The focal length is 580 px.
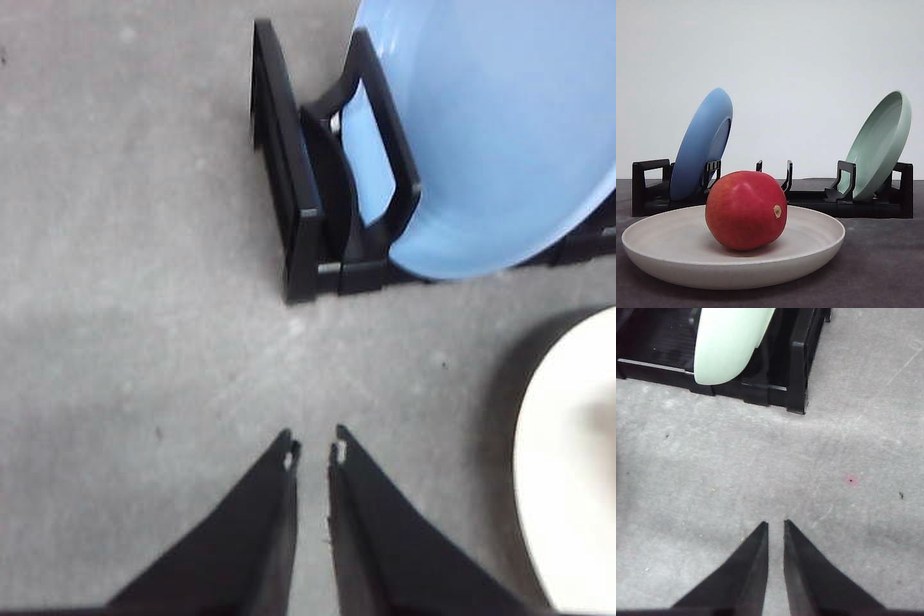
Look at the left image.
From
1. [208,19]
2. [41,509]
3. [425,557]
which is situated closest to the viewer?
[425,557]

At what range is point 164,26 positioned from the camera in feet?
1.32

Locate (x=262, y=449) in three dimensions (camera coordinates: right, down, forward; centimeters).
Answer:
(-2.2, 6.7, 27.7)

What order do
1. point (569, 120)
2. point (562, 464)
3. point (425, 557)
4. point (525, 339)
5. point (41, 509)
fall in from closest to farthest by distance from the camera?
1. point (425, 557)
2. point (569, 120)
3. point (41, 509)
4. point (562, 464)
5. point (525, 339)

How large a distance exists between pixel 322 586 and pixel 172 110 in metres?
0.28

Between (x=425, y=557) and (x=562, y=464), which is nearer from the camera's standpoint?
(x=425, y=557)

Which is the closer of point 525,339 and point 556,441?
point 556,441

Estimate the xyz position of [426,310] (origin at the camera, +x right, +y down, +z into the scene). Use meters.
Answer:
(0.066, 0.001, 0.322)

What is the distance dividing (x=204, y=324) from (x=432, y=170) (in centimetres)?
14.7

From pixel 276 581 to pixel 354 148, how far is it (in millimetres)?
281

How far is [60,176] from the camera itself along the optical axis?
1.101 feet

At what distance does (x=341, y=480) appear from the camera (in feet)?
0.34

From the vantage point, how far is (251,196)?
0.34 meters

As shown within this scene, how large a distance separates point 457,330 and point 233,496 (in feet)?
0.79

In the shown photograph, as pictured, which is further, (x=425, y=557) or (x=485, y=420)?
(x=485, y=420)

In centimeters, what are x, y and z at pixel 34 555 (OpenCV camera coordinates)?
(-11.4, 10.3, 24.6)

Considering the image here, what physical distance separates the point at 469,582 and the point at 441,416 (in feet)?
0.74

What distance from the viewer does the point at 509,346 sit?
0.32m

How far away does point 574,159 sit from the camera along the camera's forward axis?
0.23m

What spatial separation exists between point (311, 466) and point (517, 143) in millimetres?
177

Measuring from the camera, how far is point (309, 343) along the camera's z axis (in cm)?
30.5

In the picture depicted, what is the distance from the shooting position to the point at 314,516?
0.27 metres

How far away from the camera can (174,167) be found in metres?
0.35
